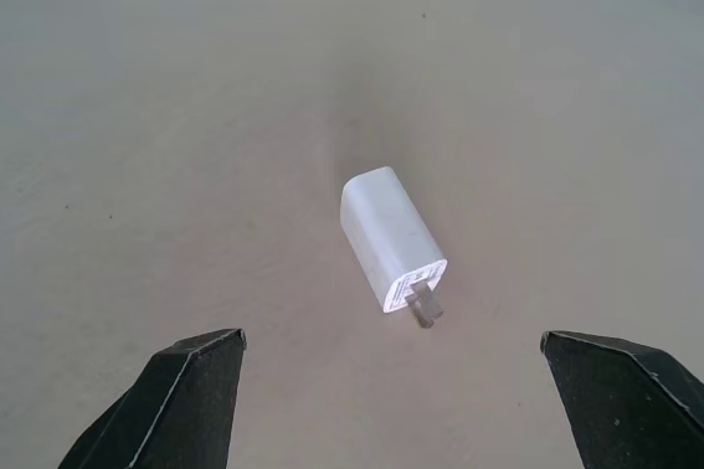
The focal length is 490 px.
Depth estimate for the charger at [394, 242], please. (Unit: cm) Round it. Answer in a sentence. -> The range from the camera to the charger at [394, 242] is 20 centimetres.
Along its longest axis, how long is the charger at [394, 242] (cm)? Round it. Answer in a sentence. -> The real-world length of the charger at [394, 242] comes to approximately 7 centimetres.
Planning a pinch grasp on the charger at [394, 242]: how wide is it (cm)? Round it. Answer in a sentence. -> The charger at [394, 242] has a width of 3 centimetres.
